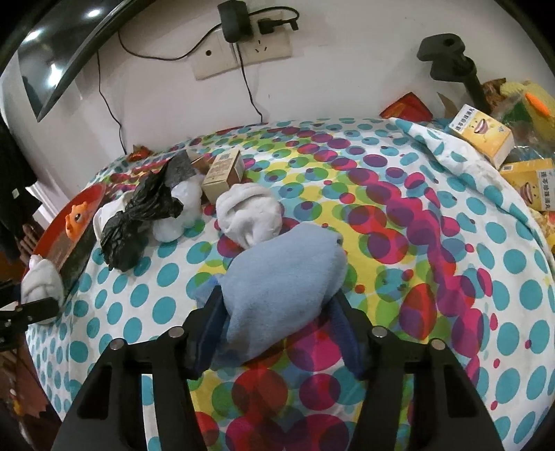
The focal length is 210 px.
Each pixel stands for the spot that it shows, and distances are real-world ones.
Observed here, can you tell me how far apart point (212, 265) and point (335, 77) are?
12.55 inches

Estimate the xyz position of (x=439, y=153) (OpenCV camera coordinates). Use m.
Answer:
(0.177, -0.090, 0.170)

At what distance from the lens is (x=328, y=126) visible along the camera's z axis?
28.9cm

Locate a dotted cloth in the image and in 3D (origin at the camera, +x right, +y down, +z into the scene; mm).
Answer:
[433,243], at (109, 5, 119)

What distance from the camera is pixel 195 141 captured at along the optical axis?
0.370 m

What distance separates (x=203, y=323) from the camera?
0.266ft

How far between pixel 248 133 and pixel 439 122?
1.080 feet

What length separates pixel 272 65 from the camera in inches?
10.16

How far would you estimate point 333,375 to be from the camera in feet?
0.314

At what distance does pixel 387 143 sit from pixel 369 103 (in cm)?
10.8

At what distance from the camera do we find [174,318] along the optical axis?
13.9cm

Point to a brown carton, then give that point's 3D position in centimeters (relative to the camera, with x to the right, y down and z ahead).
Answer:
(224, 173), at (-5.2, -6.0, 19.9)

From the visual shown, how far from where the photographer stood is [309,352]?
10.8 centimetres

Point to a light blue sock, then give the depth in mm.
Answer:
(284, 291), 96 mm

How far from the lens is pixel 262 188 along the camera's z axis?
0.530 feet

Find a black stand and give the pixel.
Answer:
[451,59]

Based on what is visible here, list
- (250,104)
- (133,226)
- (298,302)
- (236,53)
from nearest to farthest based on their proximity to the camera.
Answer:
(298,302) < (133,226) < (236,53) < (250,104)

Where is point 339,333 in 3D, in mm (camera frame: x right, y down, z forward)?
(29, 46, 89)

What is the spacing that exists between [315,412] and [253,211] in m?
0.132

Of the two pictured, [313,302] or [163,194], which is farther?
[163,194]

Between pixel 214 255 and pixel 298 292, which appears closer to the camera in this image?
pixel 298 292
